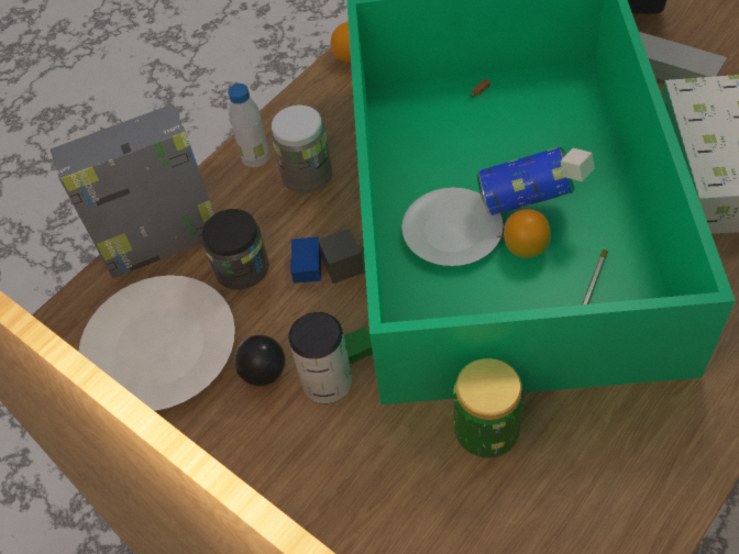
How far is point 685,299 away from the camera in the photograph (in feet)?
3.316

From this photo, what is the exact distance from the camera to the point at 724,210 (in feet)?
4.027

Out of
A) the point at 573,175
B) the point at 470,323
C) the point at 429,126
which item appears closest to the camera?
the point at 470,323

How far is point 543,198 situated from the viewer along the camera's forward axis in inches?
49.19

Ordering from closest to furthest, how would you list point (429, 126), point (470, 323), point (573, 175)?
1. point (470, 323)
2. point (573, 175)
3. point (429, 126)

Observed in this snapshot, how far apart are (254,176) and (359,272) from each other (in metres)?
0.259

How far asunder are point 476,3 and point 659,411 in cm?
66.0

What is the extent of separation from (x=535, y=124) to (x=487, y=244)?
0.255 metres

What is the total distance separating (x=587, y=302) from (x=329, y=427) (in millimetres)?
378

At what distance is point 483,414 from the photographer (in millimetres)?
1014

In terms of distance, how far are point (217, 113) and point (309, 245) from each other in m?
1.360

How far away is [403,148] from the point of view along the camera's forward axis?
1408 mm

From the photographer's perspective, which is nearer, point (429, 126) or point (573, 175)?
point (573, 175)

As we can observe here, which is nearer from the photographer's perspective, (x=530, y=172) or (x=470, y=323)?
(x=470, y=323)

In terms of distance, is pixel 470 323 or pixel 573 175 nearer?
pixel 470 323

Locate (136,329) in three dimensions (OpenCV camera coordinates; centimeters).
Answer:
(-32.4, 7.3, 125.0)

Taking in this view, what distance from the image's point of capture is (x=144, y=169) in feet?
3.876

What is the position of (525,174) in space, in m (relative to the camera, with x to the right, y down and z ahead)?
(0.210, -0.139, 1.236)

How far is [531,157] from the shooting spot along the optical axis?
1.246 meters

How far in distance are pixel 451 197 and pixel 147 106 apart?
4.938ft

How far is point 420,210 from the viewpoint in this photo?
4.325ft

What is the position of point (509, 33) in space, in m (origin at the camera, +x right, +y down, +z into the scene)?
(0.219, -0.381, 1.427)

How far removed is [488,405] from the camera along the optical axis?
3.338 feet
